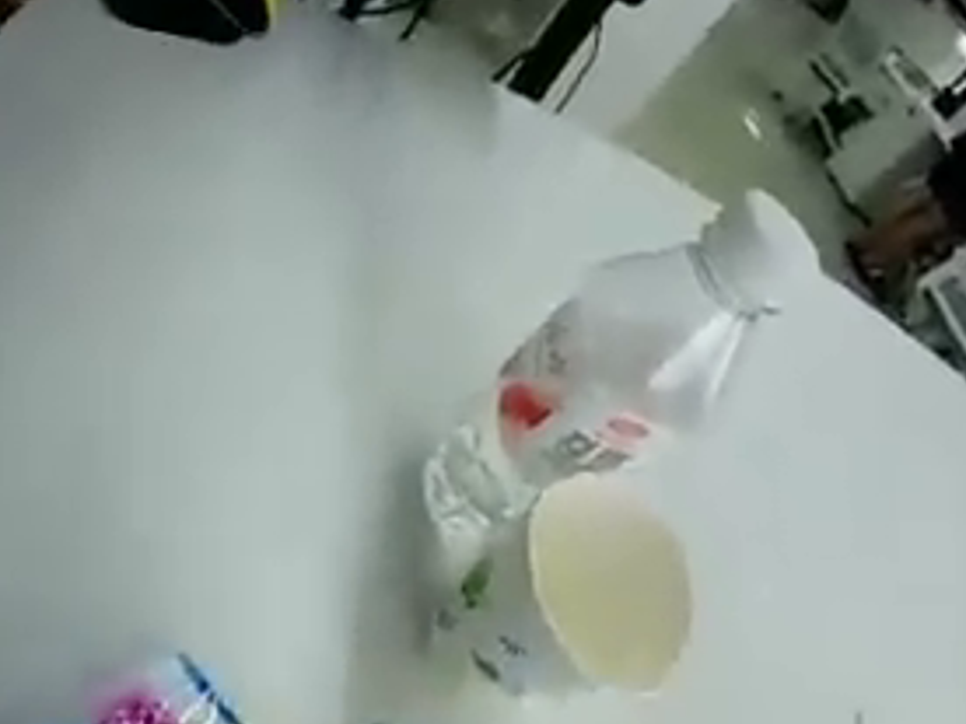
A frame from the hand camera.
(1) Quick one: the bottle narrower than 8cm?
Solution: yep
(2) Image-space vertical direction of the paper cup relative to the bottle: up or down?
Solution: down
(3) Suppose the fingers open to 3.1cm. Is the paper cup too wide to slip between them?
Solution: yep
